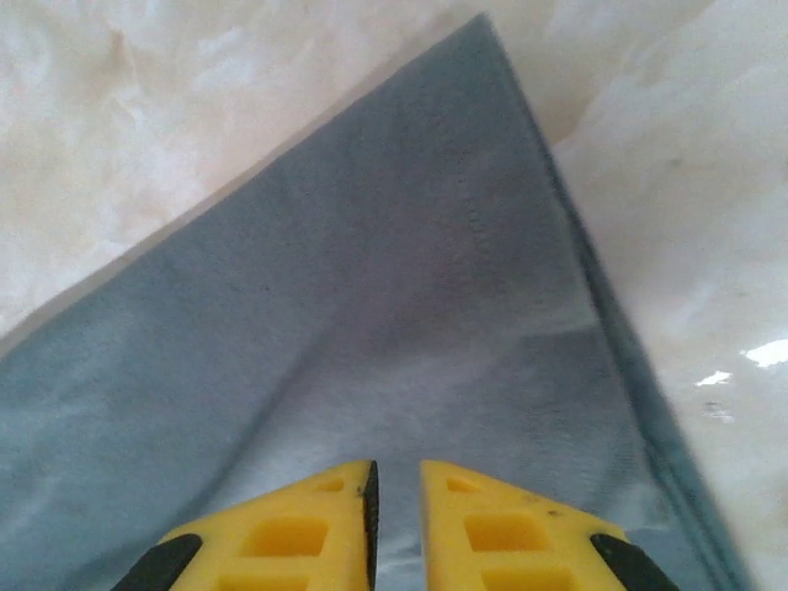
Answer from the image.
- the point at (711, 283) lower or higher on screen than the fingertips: higher
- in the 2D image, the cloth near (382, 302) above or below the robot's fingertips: above
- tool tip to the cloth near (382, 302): 52 mm
